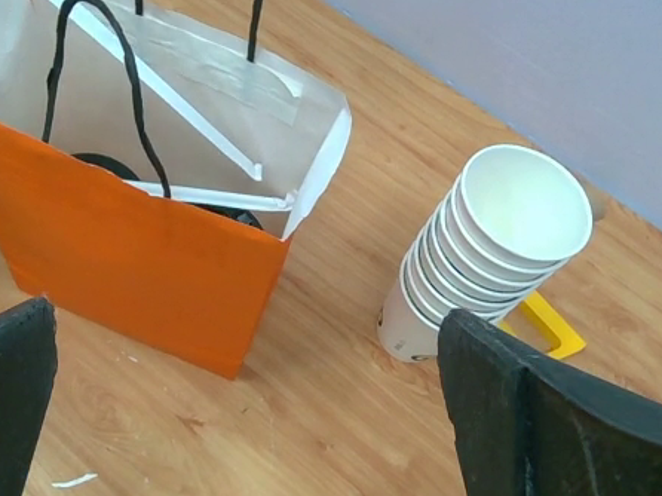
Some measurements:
Distance from the fingertips to the bag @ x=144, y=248: 24.3 centimetres.
